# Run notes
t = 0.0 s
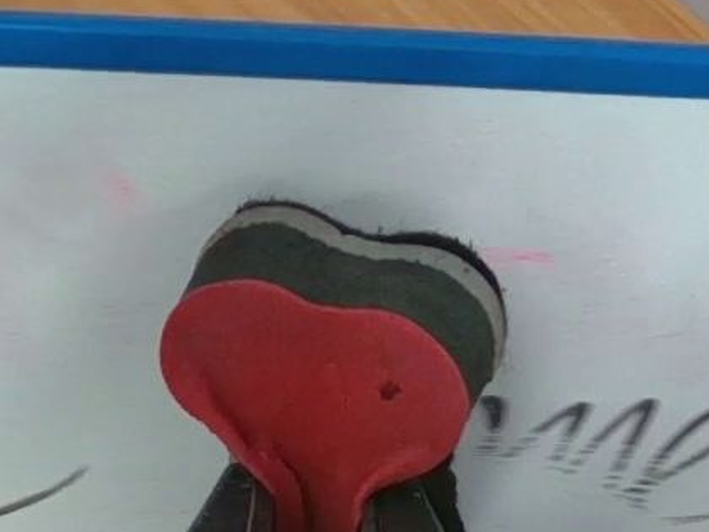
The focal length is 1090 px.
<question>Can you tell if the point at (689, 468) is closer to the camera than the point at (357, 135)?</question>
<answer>No</answer>
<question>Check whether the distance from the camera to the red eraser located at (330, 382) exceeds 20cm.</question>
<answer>No</answer>
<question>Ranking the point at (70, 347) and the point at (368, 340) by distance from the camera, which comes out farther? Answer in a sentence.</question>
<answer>The point at (70, 347) sits farther back.</answer>
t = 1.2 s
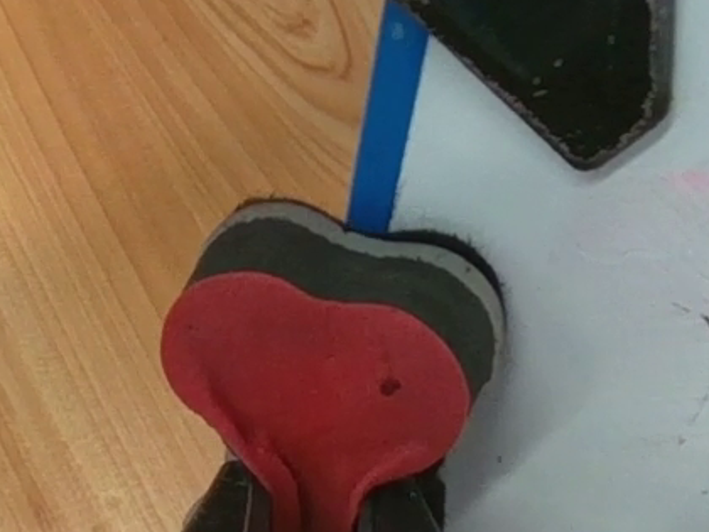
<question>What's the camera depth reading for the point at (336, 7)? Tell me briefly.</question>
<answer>About 30.8cm from the camera.</answer>
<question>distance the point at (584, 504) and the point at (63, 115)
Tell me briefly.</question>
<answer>Roughly 19.9cm in a straight line.</answer>
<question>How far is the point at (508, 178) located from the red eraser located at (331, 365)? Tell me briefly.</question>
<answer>roughly 3.0cm</answer>
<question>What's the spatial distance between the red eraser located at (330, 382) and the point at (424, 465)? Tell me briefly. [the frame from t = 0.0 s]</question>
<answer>roughly 1.4cm</answer>
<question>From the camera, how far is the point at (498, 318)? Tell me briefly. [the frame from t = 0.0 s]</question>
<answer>Roughly 13.0cm.</answer>
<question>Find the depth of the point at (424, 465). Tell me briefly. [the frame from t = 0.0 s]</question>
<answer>Estimated at 12.3cm.</answer>
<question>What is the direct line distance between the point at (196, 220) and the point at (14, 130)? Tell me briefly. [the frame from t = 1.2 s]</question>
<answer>Straight line: 5.8cm.</answer>
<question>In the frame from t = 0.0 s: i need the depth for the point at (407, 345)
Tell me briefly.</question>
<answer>12.0cm, roughly.</answer>
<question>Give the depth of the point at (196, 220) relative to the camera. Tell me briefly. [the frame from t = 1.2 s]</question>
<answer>Approximately 28.7cm.</answer>
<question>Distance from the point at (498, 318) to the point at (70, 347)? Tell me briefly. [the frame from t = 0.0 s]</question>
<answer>~6.1cm</answer>
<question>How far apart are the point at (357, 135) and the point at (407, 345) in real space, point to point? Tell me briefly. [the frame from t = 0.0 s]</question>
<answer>Straight line: 3.0cm.</answer>
